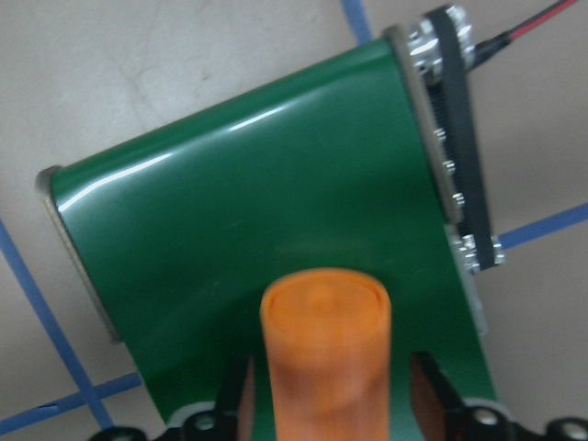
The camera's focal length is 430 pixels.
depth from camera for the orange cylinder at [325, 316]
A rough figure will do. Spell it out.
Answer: fifteen centimetres
